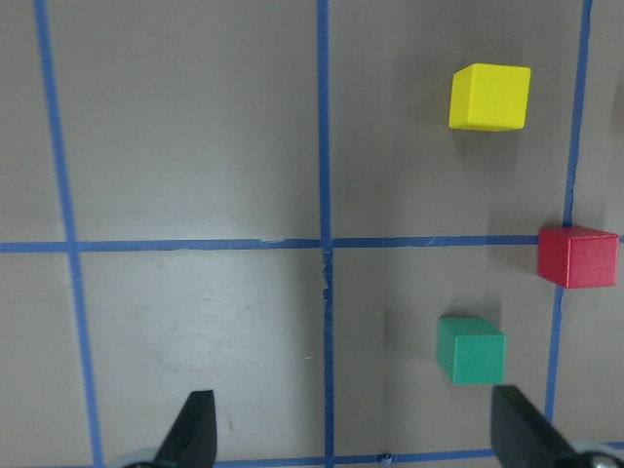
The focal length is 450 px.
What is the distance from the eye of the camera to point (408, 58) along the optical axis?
0.412 m

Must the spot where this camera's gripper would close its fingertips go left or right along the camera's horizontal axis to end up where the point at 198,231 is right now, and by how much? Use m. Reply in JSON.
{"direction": "left", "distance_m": 0.122}

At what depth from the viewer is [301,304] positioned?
0.448 metres

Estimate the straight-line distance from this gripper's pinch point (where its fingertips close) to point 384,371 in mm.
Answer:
323

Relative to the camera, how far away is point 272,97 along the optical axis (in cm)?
41.0

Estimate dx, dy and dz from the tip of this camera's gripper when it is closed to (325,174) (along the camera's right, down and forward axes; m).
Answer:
(-0.002, -0.116, 0.266)

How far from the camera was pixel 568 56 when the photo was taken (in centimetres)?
42.2

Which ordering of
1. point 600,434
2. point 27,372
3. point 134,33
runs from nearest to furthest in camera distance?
point 134,33, point 27,372, point 600,434

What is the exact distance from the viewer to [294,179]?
0.425m

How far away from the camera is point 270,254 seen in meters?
0.436

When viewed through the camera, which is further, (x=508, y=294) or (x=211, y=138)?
(x=508, y=294)

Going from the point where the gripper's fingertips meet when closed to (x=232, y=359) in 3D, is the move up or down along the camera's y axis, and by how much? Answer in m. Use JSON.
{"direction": "down", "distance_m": 0.066}

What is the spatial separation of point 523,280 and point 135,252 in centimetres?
38.4

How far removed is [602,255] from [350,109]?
0.264 m

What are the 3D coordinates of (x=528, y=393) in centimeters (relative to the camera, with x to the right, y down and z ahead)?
(22.9, 16.9, 48.3)

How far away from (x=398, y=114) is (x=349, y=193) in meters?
0.086

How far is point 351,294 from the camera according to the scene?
44.9 centimetres

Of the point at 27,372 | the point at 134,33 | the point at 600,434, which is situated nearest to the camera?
the point at 134,33

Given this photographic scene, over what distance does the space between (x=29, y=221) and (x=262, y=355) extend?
0.826ft

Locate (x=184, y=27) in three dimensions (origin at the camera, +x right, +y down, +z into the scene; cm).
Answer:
(-11.3, -18.1, 39.4)

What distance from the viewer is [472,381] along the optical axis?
42.1 cm

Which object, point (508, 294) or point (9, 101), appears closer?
point (9, 101)

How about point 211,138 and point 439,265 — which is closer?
point 211,138

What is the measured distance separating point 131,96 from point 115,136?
3.9 centimetres

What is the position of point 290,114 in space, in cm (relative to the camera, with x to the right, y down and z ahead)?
(-2.2, -11.1, 41.4)

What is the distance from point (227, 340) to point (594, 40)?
0.452m

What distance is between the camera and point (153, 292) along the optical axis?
17.13 inches
